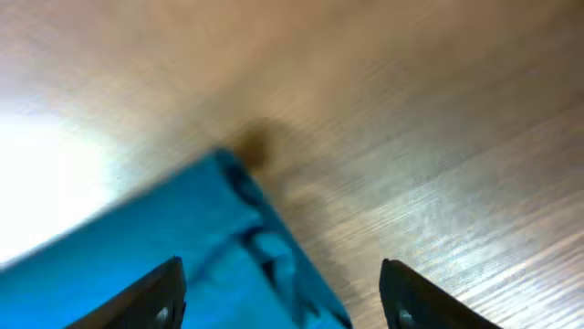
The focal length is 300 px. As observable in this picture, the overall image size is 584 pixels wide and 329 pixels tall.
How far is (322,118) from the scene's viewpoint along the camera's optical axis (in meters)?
0.14

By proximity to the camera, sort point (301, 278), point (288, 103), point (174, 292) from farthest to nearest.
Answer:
point (301, 278)
point (288, 103)
point (174, 292)

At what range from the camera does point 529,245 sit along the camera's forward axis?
0.553 ft

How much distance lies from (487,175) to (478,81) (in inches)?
1.94

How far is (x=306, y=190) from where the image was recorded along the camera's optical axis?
15.1 cm

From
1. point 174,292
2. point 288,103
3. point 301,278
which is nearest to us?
point 174,292

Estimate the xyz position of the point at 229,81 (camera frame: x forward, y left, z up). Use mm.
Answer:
(135, 27, 37)

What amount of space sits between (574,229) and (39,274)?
294mm

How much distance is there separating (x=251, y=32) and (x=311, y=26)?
2.7 centimetres

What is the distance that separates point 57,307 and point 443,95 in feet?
0.75

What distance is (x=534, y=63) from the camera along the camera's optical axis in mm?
142

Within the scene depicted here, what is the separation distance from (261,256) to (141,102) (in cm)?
9.7

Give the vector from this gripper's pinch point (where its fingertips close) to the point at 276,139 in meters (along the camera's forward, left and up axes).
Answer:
(0.048, 0.006, 0.046)

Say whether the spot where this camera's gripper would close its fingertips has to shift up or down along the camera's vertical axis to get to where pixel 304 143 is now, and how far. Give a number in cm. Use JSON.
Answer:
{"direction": "up", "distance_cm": 4.5}

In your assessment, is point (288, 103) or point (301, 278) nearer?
point (288, 103)

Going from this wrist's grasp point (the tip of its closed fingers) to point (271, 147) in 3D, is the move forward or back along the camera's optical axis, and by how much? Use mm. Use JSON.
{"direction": "forward", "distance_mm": 49}

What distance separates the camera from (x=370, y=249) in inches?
6.38

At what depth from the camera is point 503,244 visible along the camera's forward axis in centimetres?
16.7

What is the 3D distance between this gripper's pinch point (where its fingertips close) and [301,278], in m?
0.07

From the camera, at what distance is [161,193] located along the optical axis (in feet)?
0.48

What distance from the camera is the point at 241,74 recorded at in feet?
0.44

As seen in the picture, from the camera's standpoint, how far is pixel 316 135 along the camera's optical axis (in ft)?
0.47

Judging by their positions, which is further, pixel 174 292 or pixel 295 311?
pixel 295 311

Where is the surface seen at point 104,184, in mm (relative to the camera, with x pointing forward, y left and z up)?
(143, 90, -10)

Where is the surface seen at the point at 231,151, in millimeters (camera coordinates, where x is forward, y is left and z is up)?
(143, 28, 6)

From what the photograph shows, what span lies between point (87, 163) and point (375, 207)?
5.69 inches

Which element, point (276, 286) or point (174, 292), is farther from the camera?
point (276, 286)
